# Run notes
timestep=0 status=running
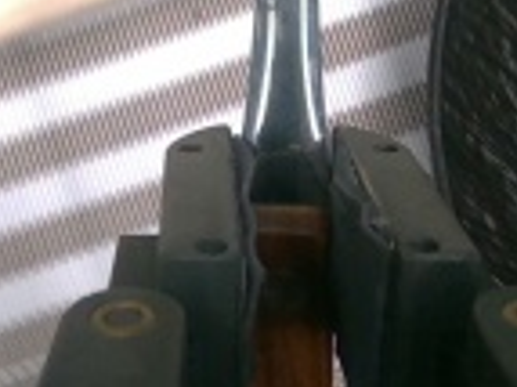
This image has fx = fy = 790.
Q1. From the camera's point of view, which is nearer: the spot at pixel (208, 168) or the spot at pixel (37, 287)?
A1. The spot at pixel (208, 168) is nearer.

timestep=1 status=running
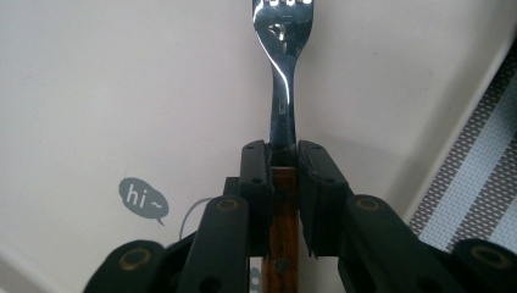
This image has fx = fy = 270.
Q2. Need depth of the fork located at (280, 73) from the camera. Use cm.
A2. About 9.0 centimeters.

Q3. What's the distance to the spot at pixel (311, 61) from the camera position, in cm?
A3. Estimated at 12.3 centimeters.

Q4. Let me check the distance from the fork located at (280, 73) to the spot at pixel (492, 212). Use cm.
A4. Roughly 10.6 centimeters in a straight line.

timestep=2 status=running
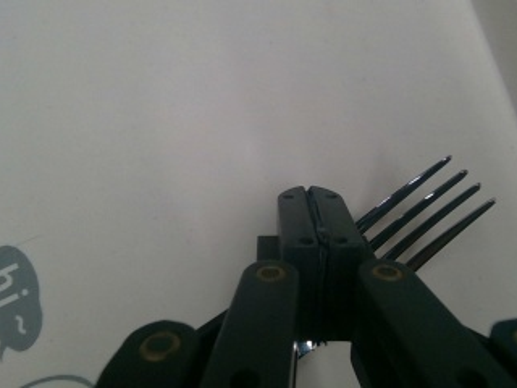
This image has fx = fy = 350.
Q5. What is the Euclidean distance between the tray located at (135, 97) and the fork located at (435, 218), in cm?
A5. Roughly 10.6 centimeters in a straight line.

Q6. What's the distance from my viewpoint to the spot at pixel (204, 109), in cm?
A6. Maybe 11.8 centimeters.

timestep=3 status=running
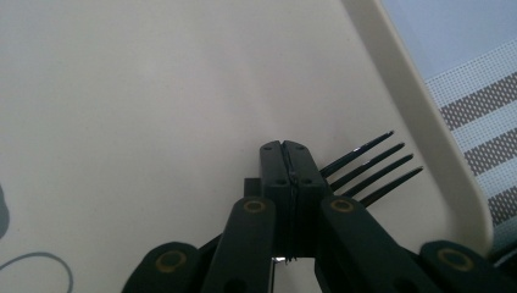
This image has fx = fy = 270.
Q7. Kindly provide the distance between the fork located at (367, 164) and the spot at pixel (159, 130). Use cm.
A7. ~9.0 centimeters

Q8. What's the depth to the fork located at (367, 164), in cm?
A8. I'd say 11.3 centimeters.

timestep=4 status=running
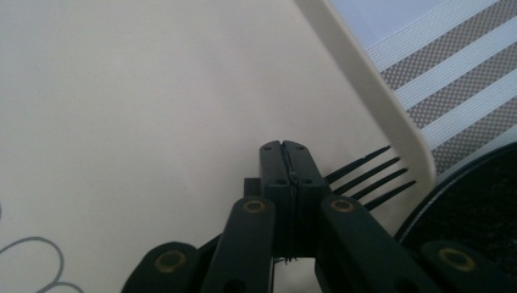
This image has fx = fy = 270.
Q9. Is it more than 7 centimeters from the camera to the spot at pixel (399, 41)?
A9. yep

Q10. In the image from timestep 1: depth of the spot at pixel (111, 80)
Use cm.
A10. Maybe 14.7 centimeters.

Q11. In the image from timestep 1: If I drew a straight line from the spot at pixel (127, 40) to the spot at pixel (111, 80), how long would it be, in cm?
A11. Roughly 2.3 centimeters in a straight line.

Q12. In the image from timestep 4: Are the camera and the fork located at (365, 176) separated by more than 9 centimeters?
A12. yep

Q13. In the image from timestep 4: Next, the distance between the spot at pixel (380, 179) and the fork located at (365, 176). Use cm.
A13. It's about 0.7 centimeters.

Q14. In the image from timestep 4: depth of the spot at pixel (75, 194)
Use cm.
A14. Somewhere near 12.0 centimeters.

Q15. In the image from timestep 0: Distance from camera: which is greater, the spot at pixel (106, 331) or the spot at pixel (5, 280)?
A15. The spot at pixel (5, 280) is deeper.

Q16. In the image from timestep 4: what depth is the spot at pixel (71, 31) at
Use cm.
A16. 12.9 centimeters or so.

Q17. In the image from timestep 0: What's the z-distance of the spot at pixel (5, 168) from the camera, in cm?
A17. 20.2 centimeters, roughly.

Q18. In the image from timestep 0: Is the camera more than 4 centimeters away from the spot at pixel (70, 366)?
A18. yep

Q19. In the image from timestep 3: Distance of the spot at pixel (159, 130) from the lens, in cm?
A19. Somewhere near 11.3 centimeters.

